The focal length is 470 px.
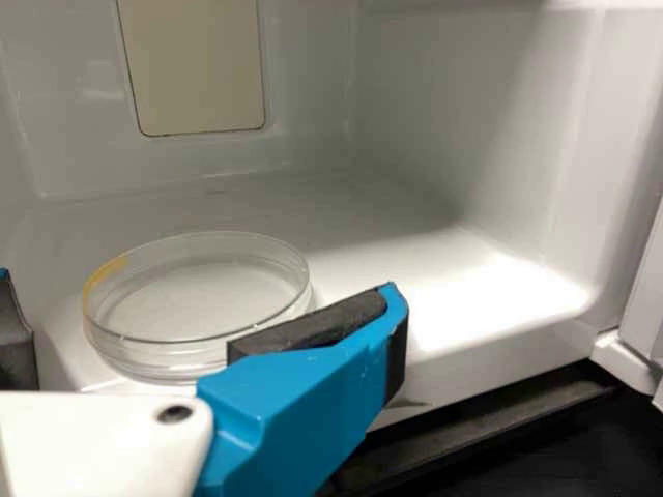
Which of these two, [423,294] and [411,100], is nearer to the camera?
[423,294]

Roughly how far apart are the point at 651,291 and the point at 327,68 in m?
0.314

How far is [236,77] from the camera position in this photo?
0.397 metres

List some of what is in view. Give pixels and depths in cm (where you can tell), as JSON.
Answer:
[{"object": "open incubator", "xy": [465, 280], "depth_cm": 24.6}, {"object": "clear petri dish", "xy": [197, 301]}]

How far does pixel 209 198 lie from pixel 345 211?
0.114m

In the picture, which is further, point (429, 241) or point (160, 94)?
point (160, 94)

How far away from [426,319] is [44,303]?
18.7 centimetres

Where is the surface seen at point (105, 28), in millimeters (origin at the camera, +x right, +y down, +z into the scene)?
(-166, -161, 349)

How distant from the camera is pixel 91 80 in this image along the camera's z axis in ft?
1.181

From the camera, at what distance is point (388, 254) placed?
10.99 inches

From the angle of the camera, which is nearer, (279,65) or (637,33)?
(637,33)

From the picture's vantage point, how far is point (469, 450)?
8.18 inches

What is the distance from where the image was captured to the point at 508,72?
24.6cm

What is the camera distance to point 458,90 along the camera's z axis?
291 millimetres

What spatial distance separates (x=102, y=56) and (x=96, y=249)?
16.1 cm

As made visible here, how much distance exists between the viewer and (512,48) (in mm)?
240

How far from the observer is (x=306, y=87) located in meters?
0.420

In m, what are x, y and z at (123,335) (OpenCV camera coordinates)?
(-0.075, 0.033, 0.172)
